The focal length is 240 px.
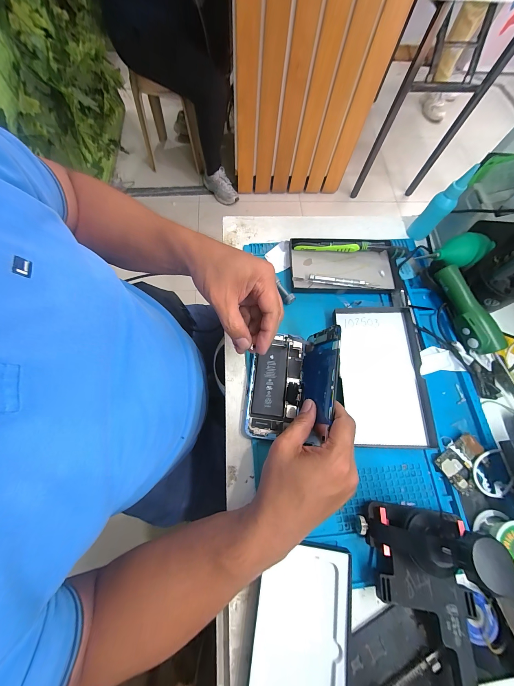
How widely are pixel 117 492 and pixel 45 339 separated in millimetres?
165

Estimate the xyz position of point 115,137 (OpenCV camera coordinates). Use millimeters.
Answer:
(-816, -1184, 1387)

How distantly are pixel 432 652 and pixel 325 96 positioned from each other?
168.5cm

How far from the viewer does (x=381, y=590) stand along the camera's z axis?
0.256 metres

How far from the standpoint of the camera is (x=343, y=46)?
0.941 metres

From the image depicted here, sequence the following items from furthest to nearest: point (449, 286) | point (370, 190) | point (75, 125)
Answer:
point (370, 190)
point (75, 125)
point (449, 286)

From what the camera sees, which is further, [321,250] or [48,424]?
[321,250]

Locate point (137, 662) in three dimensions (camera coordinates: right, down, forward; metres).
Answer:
(-0.109, 0.292, 0.217)

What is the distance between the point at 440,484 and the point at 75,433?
41.4 cm

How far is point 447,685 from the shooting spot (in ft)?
0.818

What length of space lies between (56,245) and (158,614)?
346mm

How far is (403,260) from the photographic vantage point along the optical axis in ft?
1.364

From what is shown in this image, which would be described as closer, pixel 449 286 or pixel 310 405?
pixel 310 405

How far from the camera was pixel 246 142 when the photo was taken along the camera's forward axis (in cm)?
129.3

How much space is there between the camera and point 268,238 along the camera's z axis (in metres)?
0.442

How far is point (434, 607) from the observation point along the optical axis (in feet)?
0.821

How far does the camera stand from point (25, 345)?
0.163 meters

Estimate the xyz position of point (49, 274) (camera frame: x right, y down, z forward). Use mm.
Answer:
(-161, -53, 184)

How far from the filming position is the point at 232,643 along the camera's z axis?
9.89 inches

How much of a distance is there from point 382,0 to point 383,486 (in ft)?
4.684

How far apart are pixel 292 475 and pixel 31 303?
0.829 feet

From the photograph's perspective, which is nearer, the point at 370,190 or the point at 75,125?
the point at 75,125

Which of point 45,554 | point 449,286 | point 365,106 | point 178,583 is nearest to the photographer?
point 45,554
